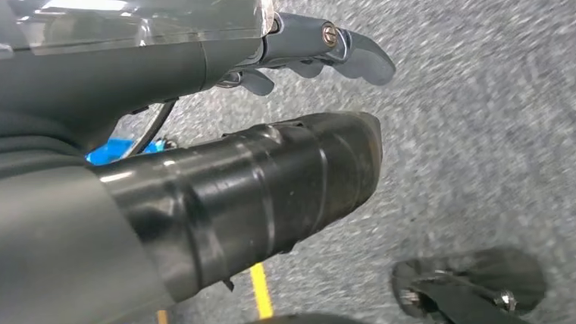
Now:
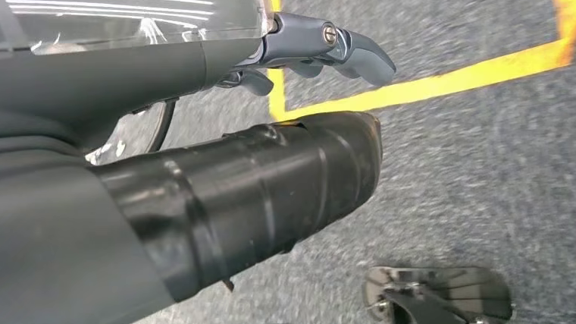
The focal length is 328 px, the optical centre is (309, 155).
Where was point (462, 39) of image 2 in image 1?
[429, 26]
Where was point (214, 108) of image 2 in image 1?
[201, 125]
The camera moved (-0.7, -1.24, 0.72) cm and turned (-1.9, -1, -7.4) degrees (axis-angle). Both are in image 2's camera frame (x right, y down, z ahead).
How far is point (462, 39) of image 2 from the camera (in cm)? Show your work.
Same point in image 1: (429, 26)
Lens distortion: small
Corrected for the turn = (429, 26) rotated by (1.9, 1, 7.4) degrees = (454, 30)
Parallax in y = 30 − 39 = -9 px, too small to triangulate
Depth by eye ≈ 35.8 cm
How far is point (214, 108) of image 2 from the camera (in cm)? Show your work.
Same point in image 1: (201, 125)
Lens distortion: small
Corrected for the turn = (201, 125) rotated by (1.9, 1, 7.4) degrees = (212, 101)
Parallax in y = 101 − 108 = -7 px, too small to triangulate
Depth by eye ≈ 54.7 cm
